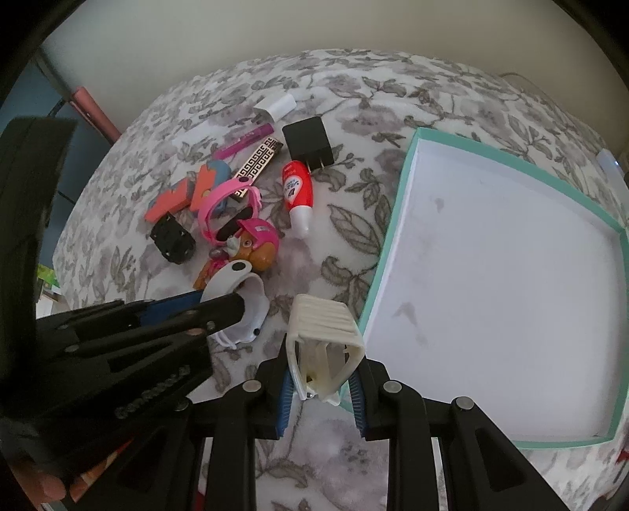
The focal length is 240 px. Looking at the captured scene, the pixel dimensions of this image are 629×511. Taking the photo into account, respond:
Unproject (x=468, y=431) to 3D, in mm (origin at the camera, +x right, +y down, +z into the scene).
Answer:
(45, 47, 52)

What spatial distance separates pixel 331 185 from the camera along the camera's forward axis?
8.38 inches

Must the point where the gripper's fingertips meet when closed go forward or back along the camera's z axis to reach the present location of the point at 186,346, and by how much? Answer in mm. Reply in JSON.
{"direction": "back", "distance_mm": 58}

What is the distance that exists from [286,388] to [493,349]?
0.489ft

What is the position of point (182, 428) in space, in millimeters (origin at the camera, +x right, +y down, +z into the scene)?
(-42, 46, 55)

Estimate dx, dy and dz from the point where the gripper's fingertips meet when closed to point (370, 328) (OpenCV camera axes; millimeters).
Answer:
(34, -1, 33)

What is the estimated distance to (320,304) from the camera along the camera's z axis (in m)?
0.123

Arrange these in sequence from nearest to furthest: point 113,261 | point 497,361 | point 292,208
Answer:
point 497,361 → point 292,208 → point 113,261

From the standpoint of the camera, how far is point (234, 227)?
20.9 centimetres

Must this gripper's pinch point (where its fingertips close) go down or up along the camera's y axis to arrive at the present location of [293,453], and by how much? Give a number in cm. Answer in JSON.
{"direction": "down", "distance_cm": 9.3}

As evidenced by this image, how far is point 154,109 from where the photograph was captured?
1.548ft

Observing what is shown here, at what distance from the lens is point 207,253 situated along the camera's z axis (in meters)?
0.218

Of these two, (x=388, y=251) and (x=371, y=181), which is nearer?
(x=388, y=251)

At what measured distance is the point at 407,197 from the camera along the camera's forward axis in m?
0.189

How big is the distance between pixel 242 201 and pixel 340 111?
0.164 m

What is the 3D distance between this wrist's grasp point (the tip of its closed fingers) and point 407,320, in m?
0.068

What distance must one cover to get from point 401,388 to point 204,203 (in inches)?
7.46

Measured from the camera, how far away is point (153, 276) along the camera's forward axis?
0.747 ft

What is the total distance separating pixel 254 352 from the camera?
0.580 feet

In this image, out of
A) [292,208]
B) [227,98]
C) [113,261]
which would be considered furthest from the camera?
[227,98]

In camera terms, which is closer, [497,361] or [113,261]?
[497,361]

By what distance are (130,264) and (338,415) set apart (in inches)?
11.82

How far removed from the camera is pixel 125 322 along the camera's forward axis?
0.107 metres

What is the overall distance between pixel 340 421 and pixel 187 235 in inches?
8.03

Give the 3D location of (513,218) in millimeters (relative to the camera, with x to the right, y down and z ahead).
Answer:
(175, -53, 161)

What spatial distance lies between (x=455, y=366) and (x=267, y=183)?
0.766 feet

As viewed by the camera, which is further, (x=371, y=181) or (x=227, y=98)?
(x=227, y=98)
